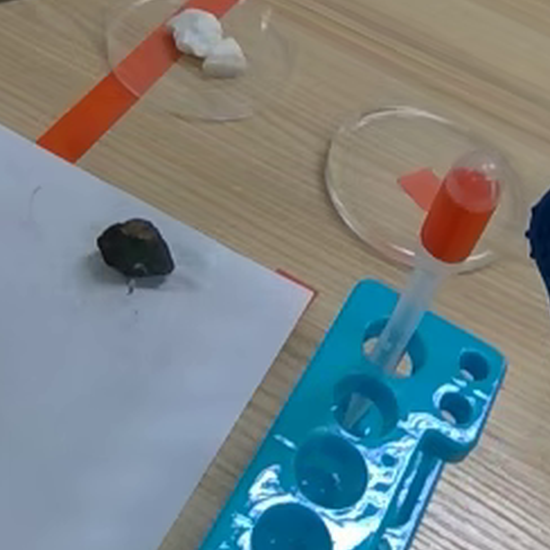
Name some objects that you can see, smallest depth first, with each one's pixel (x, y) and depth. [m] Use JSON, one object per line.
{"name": "black rock", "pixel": [136, 249], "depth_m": 0.327}
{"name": "clear petri dish", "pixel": [384, 167], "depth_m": 0.401}
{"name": "white chunk", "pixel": [226, 59], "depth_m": 0.415}
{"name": "white chunk", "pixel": [194, 32], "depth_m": 0.418}

